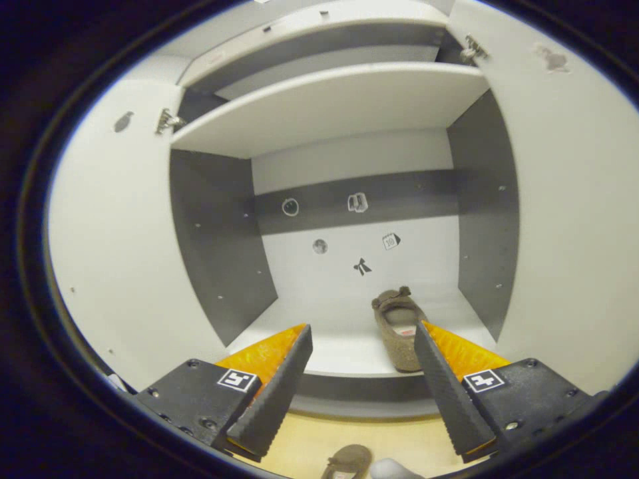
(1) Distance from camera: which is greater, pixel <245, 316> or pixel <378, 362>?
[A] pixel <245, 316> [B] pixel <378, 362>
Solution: A
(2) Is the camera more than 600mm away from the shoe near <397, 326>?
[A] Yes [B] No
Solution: B
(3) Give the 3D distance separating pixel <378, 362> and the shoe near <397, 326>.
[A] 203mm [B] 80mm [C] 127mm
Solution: B
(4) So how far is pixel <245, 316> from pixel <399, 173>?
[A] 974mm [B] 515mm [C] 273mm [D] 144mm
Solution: B
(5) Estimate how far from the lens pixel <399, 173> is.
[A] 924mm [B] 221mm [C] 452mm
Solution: C
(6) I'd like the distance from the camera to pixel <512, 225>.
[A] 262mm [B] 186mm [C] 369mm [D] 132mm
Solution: B
